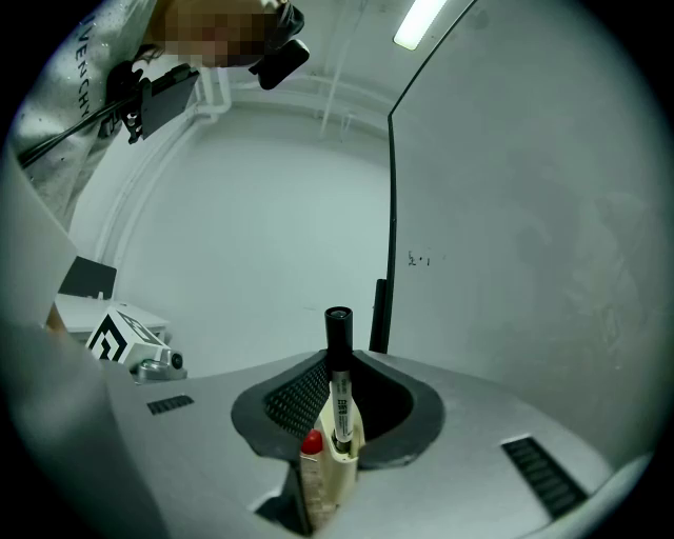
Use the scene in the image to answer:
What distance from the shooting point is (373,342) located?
26.3 centimetres

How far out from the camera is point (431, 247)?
195 mm

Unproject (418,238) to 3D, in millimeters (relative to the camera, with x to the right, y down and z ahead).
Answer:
(121, -45, 224)

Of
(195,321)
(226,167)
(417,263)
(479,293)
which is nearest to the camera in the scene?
(479,293)

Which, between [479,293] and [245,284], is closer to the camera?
[479,293]

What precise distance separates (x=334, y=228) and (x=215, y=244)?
3.552 ft

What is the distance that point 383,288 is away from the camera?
0.922 feet

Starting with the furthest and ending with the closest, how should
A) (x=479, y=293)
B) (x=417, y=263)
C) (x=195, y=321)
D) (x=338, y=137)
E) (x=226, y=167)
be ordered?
(x=338, y=137) → (x=226, y=167) → (x=195, y=321) → (x=417, y=263) → (x=479, y=293)

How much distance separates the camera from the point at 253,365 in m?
1.08

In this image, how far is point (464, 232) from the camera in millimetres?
148

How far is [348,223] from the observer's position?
4.990ft

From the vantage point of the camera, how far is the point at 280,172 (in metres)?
1.45

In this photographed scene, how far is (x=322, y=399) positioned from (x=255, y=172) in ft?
6.18

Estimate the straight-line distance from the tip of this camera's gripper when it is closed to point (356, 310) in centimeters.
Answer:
132.5

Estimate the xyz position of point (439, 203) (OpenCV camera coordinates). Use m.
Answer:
(0.141, -0.090, 0.190)

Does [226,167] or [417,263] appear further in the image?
[226,167]

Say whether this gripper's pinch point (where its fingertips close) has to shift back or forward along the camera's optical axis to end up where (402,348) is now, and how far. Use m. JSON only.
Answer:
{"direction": "forward", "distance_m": 0.098}

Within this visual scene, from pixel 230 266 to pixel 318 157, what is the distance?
1.49 meters

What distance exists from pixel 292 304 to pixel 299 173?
132.1 centimetres

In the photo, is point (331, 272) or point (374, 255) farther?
point (374, 255)

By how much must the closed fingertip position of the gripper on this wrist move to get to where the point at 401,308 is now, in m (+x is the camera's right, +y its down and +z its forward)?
(0.103, 0.009, 0.122)

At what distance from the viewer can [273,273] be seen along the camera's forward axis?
1260 millimetres

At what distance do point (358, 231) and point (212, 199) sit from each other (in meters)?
1.47

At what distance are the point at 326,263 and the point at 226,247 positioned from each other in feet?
2.90

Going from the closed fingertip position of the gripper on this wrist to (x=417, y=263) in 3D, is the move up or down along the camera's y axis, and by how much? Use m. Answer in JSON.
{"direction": "up", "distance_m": 0.060}

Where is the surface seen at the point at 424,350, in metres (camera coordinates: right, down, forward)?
(0.105, 0.099, 0.167)

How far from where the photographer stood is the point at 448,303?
15.4cm
